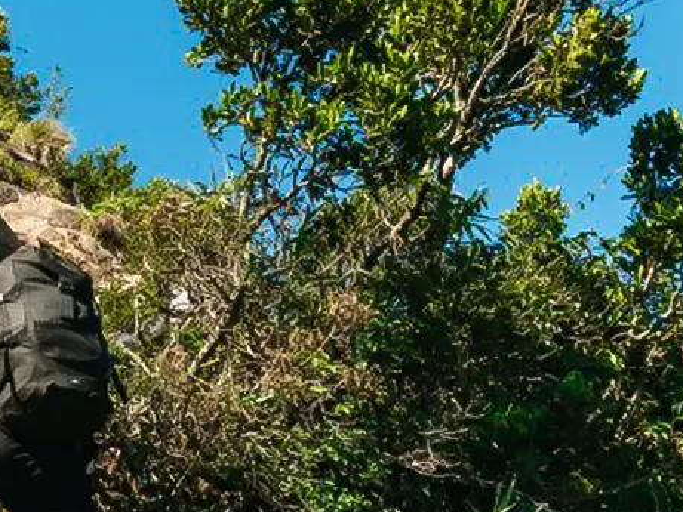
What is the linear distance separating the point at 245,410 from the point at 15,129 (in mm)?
11769

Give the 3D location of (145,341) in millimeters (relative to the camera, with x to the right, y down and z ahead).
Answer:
(-1382, 601, 8833)

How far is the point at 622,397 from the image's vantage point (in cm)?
1010

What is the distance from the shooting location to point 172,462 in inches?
313

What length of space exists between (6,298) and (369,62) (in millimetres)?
4918

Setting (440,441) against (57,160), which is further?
(57,160)

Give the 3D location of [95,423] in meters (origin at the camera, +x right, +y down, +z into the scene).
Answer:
(-1.05, 0.72, 5.32)

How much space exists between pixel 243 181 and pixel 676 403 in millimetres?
3917

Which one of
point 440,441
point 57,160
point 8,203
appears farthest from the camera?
point 57,160

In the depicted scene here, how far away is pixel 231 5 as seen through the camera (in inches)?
376

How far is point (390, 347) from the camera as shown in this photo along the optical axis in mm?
9119

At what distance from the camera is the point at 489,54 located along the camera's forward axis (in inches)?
395

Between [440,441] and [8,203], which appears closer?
[440,441]

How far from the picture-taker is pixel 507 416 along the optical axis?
360 inches

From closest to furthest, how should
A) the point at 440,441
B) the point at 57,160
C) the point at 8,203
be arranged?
the point at 440,441, the point at 8,203, the point at 57,160

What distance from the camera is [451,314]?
9.36 metres

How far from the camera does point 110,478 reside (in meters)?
7.88

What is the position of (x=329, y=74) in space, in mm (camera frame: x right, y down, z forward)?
(-97, -1340, 9528)

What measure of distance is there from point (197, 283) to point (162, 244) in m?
0.46

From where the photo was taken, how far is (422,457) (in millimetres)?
8850

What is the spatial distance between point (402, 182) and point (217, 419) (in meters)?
2.34

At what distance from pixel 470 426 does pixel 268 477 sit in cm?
183
